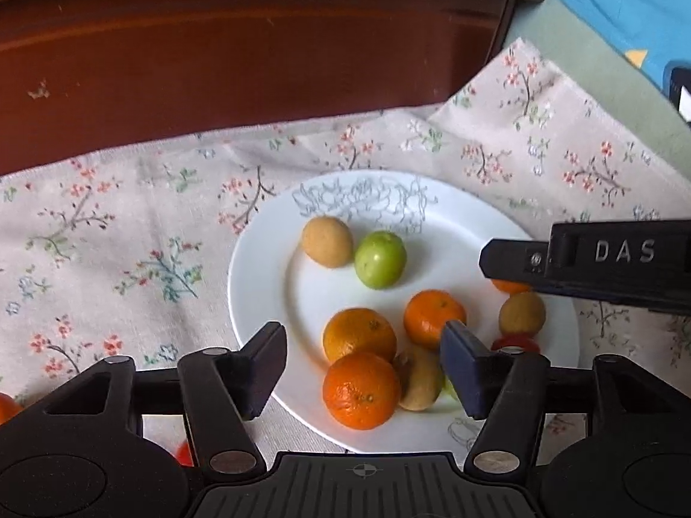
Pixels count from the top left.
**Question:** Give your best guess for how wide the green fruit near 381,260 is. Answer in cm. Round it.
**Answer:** 3

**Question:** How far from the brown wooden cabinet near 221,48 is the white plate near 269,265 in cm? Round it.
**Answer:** 15

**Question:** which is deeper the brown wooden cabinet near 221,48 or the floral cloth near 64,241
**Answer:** brown wooden cabinet

